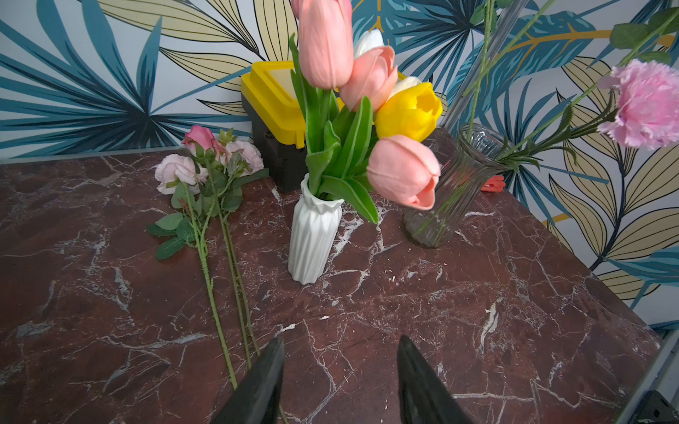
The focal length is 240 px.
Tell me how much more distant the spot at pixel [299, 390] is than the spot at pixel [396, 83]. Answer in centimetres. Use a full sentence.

The additional distance from the camera to the spot at pixel [299, 390], beyond the spot at pixel [396, 83], is 14.1 cm.

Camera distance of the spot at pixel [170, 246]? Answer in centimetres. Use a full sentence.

The spot at pixel [170, 246] sits 36.4 cm from the camera.

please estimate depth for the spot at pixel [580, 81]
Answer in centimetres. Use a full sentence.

The spot at pixel [580, 81] lies at roughly 57.2 cm from the camera.

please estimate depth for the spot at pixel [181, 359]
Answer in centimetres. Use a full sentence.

Along the camera's viewing axis, the spot at pixel [181, 359] is 29.4 cm out.

